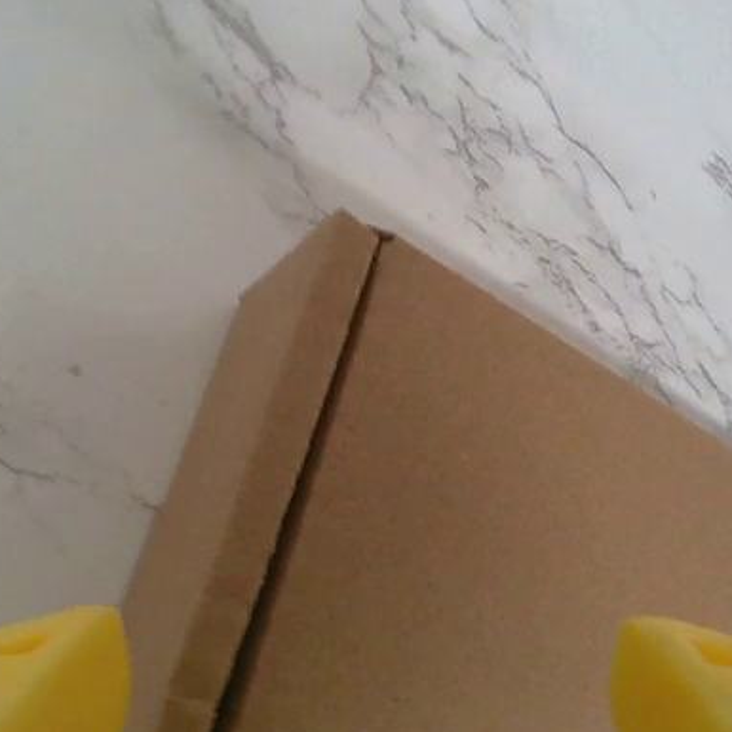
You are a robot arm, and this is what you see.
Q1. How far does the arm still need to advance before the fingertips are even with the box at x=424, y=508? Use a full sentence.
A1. Measured along the approach axis, the fingertips are short of the box at x=424, y=508 by 3.1 centimetres.

